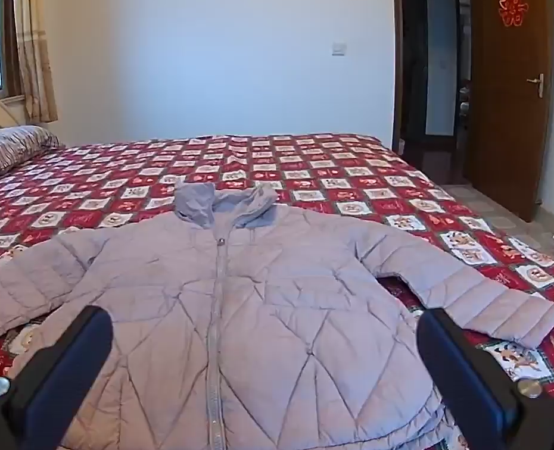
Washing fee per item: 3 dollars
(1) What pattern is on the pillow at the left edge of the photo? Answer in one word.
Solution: Striped
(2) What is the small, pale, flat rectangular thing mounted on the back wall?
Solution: A light switch
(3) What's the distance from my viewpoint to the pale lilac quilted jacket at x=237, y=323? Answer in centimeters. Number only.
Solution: 39.6
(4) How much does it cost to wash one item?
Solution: 3 dollars
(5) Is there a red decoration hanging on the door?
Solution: Yes, near the top
